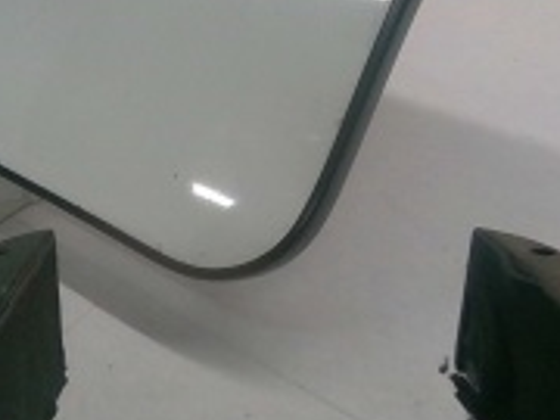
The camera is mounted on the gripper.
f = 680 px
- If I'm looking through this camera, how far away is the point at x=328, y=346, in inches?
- Looks like 7.6in.
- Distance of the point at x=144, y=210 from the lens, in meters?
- It's roughly 0.180m from the lens.
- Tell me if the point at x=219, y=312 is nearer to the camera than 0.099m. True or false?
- false
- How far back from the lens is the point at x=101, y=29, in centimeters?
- Somewhere near 19.2cm.
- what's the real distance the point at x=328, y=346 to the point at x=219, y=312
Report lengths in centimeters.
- Roughly 3.3cm.
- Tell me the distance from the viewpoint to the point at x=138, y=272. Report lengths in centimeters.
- 20.9cm.
